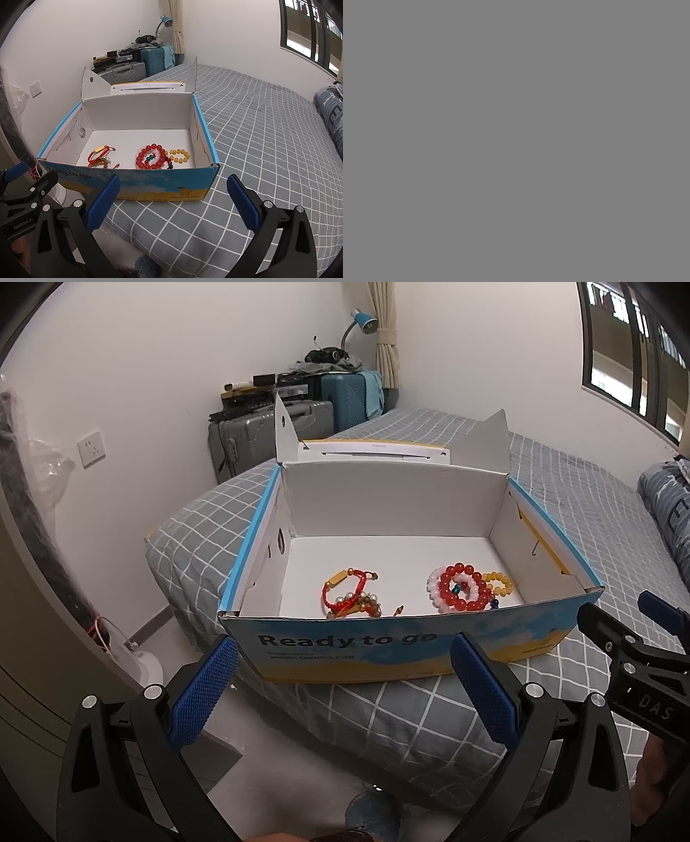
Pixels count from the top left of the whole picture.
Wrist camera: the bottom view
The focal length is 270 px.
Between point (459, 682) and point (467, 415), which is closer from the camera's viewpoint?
point (459, 682)

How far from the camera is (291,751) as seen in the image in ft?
2.078

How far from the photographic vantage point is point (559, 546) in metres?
0.231

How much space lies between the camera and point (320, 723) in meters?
0.302

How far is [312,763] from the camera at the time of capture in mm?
606

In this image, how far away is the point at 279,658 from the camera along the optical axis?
19.2 cm

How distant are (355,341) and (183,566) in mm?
1469

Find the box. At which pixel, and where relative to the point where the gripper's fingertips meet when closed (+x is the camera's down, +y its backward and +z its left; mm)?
[388, 652], offset (32, -59, -35)

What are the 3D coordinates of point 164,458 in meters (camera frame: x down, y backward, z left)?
(-0.366, -0.703, 0.616)

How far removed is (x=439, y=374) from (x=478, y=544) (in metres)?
1.165

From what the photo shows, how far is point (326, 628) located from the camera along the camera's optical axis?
16.1 centimetres

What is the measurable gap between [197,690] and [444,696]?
0.228 m

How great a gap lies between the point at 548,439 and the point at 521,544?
1108 millimetres

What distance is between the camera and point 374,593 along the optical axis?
318 mm

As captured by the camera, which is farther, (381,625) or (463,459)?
(463,459)

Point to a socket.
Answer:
(92, 449)

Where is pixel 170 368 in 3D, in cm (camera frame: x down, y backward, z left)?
(-65.1, -54.8, 57.3)

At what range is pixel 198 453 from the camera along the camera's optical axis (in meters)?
0.809

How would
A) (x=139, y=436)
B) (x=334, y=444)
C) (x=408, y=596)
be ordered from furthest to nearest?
(x=139, y=436) → (x=334, y=444) → (x=408, y=596)

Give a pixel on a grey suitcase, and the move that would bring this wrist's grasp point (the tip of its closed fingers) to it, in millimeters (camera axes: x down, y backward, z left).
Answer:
(259, 433), offset (-442, -590, 259)
